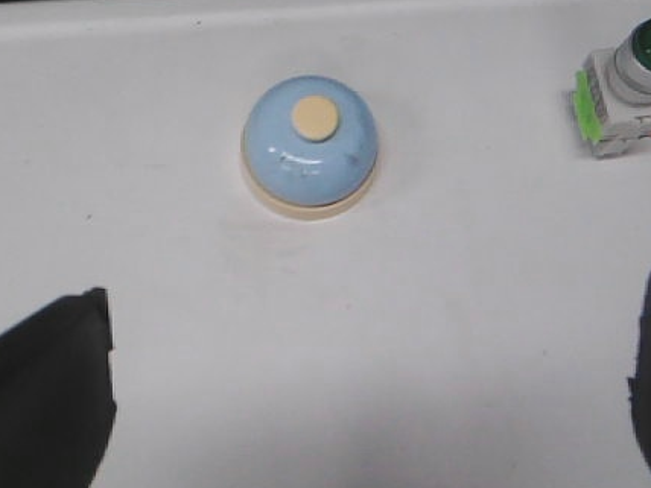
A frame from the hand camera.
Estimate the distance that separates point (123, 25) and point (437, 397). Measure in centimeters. 22.7
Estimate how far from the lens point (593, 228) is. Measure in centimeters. 34.3
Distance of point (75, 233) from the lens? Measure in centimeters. 32.9
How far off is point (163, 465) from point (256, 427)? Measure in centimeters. 3.7
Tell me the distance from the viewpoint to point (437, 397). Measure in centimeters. 31.8
